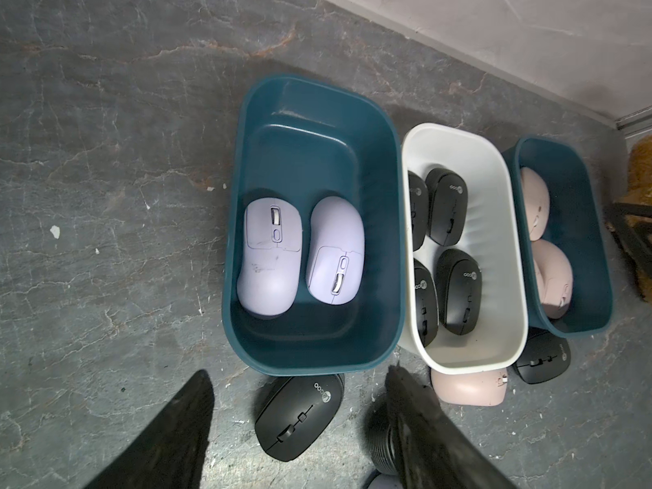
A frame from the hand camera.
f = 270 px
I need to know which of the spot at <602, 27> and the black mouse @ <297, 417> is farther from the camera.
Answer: The spot at <602, 27> lies farther out.
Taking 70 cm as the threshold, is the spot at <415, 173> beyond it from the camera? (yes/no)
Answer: No
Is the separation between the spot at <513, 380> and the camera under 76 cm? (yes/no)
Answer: Yes
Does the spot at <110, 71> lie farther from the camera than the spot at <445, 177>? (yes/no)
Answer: No
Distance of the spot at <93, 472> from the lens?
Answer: I'd estimate 20.4 cm.
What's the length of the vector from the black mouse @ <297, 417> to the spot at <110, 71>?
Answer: Somewhere around 35.2 cm.
